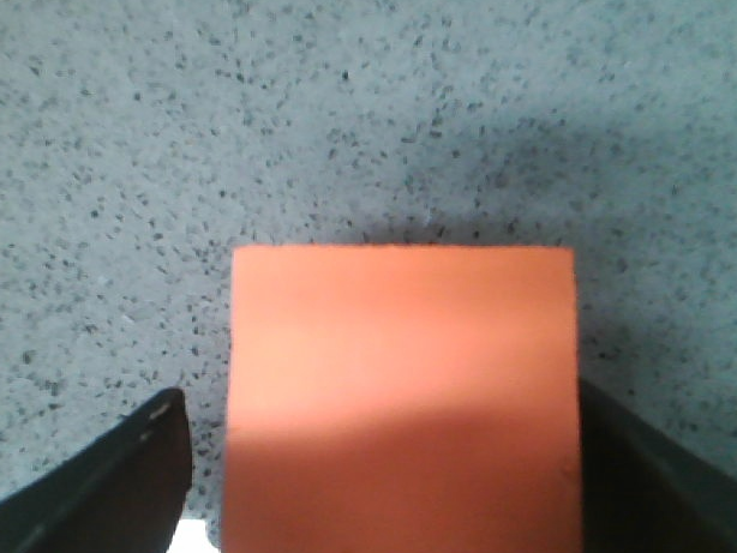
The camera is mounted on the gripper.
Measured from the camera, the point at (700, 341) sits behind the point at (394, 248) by 6 cm.
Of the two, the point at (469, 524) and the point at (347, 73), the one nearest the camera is the point at (469, 524).
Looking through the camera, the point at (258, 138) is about 17 cm away.
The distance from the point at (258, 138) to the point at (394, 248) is 9 cm.
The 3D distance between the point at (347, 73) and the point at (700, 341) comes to 13 cm.
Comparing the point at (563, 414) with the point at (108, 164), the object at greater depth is the point at (108, 164).
